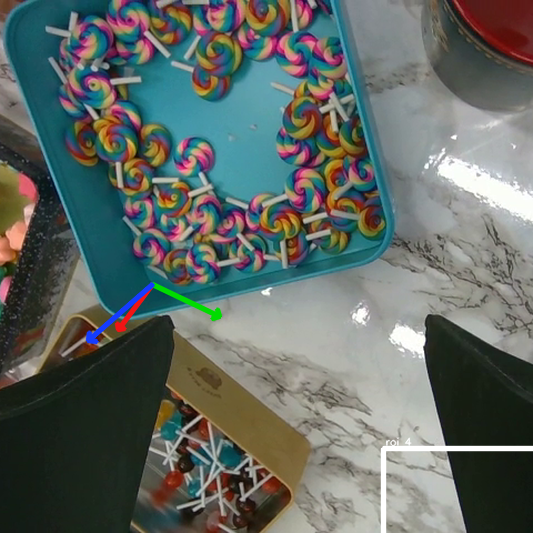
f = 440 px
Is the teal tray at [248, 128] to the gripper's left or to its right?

left

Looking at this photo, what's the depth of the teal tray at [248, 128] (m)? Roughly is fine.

about 0.28 metres

